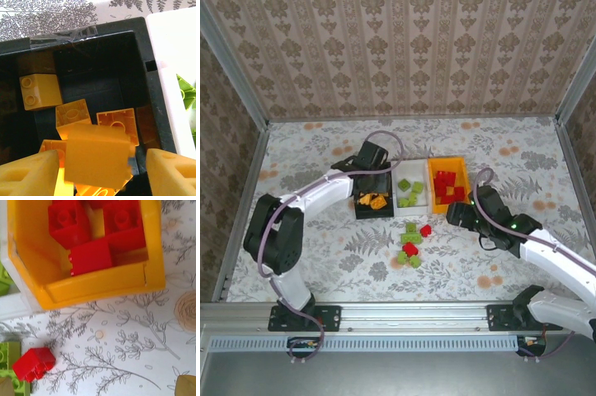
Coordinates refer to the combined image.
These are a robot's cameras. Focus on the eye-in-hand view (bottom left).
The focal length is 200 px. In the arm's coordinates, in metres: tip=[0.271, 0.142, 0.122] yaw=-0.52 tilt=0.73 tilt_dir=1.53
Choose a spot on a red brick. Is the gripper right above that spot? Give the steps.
Red brick: at (33, 363)
Spot straight below the gripper: (136, 366)
Gap right in the image ~ -0.096 m
Gap up in the image ~ 0.004 m
Image right, in the arm's axes = (cos(yaw), sin(yaw)) = (cos(-0.52), sin(-0.52)) = (0.868, -0.497)
Image up, in the arm's axes = (-sin(yaw), cos(yaw)) = (0.497, 0.868)
Move = gap right * image right + gap up * image up = -0.096 * (0.868, -0.497) + 0.004 * (0.497, 0.868) = (-0.081, 0.051) m
Goal = tip + move = (0.271, 0.142) + (-0.081, 0.051) = (0.190, 0.193) m
Distance to move = sqrt((-0.081)**2 + 0.051**2) = 0.096 m
Lined up (within 0.02 m)? 0.096 >= 0.02, so no
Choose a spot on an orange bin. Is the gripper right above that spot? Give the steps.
Orange bin: at (96, 287)
Spot straight below the gripper: (136, 366)
Gap right in the image ~ -0.024 m
Gap up in the image ~ 0.072 m
Image right, in the arm's axes = (cos(yaw), sin(yaw)) = (cos(-0.52), sin(-0.52)) = (0.868, -0.497)
Image up, in the arm's axes = (-sin(yaw), cos(yaw)) = (0.497, 0.868)
Move = gap right * image right + gap up * image up = -0.024 * (0.868, -0.497) + 0.072 * (0.497, 0.868) = (0.015, 0.074) m
Goal = tip + move = (0.271, 0.142) + (0.015, 0.074) = (0.286, 0.216) m
Distance to move = sqrt(0.015**2 + 0.074**2) = 0.076 m
Lined up (within 0.02 m)? 0.076 >= 0.02, so no
